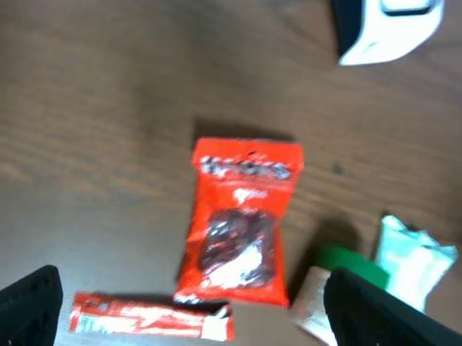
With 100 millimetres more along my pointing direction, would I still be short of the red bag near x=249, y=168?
Yes.
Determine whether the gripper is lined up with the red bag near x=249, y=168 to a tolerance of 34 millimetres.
No.
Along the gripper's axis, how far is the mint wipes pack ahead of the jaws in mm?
188 millimetres.
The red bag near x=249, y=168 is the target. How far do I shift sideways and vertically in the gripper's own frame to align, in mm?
56 millimetres to the right, 56 millimetres down.
